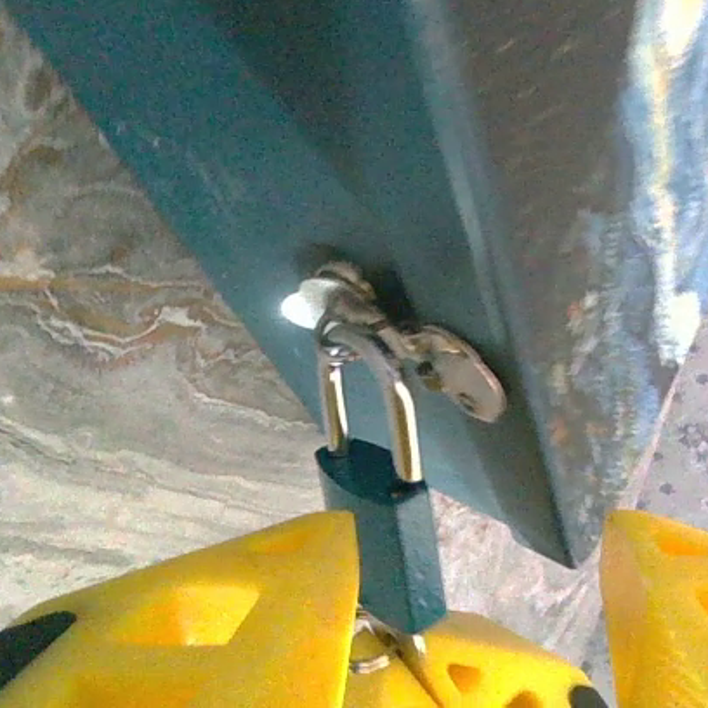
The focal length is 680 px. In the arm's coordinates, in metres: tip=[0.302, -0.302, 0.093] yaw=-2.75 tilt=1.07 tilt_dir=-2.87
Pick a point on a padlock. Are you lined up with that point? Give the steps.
Padlock: pixel (382, 509)
Where the gripper would land, going straight down: (400, 511)
Gap right in the image ~ -0.001 m
Gap up in the image ~ 0.000 m
Image right, in the arm's axes = (cos(yaw), sin(yaw)) = (cos(-2.75), sin(-2.75)) = (-0.924, -0.382)
Image up, in the arm's axes = (-sin(yaw), cos(yaw)) = (0.382, -0.924)
Move = gap right * image right + gap up * image up = -0.001 * (-0.924, -0.382) + 0.000 * (0.382, -0.924) = (0.001, 0.000) m
Target = tip + move = (0.302, -0.302) + (0.001, 0.000) = (0.303, -0.302) m
Distance to move = sqrt(0.001**2 + 0.000**2) = 0.001 m
Lined up (within 0.02 m)? 0.001 < 0.02, so yes
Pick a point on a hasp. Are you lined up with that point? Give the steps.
Hasp: pixel (434, 365)
Where the gripper would land, going straight down: (400, 511)
Gap right in the image ~ 0.014 m
Gap up in the image ~ 0.017 m
Image right, in the arm's axes = (cos(yaw), sin(yaw)) = (cos(-2.75), sin(-2.75)) = (-0.924, -0.382)
Image up, in the arm's axes = (-sin(yaw), cos(yaw)) = (0.382, -0.924)
Move = gap right * image right + gap up * image up = 0.014 * (-0.924, -0.382) + 0.017 * (0.382, -0.924) = (-0.006, -0.021) m
Target = tip + move = (0.302, -0.302) + (-0.006, -0.021) = (0.296, -0.323) m
Distance to move = sqrt((-0.006)**2 + (-0.021)**2) = 0.022 m
Lined up (within 0.02 m)? 0.022 >= 0.02, so no
